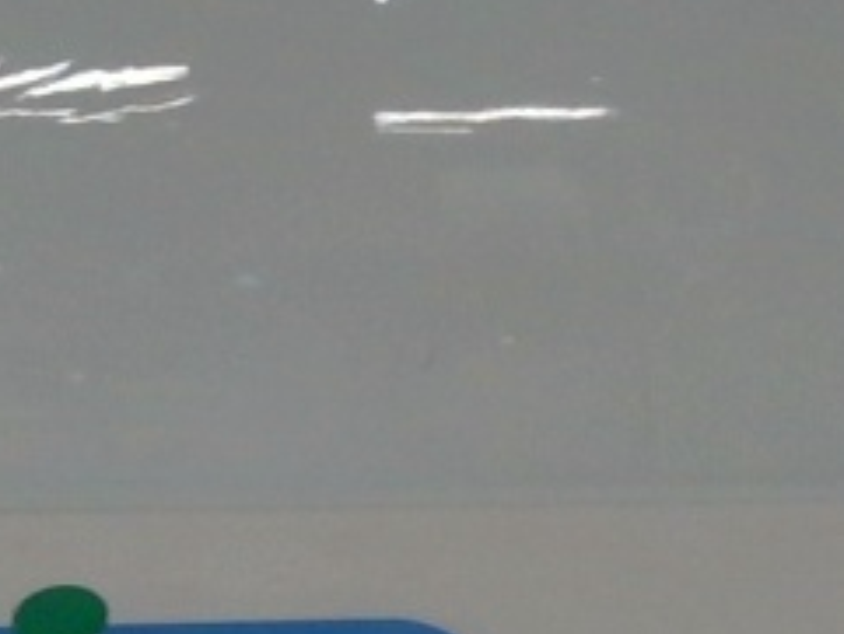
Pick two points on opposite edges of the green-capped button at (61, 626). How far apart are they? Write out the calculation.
Physical size ≈ 3.6 cm
Edges: (12, 626), (106, 626)
Apparent size = 106 − 12 = 94 px
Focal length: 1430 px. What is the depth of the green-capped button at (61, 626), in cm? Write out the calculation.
Distance = focal length × physical size ÷ apparent size = 1430 × 3.6 ÷ 94 = 54.8 cm
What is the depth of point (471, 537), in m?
0.731
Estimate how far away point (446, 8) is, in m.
0.718
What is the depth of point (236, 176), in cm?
74.1
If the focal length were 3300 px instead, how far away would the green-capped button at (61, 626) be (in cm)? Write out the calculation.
Distance = focal length × physical size ÷ apparent size = 3300 × 3.6 ÷ 94 = 126.4 cm
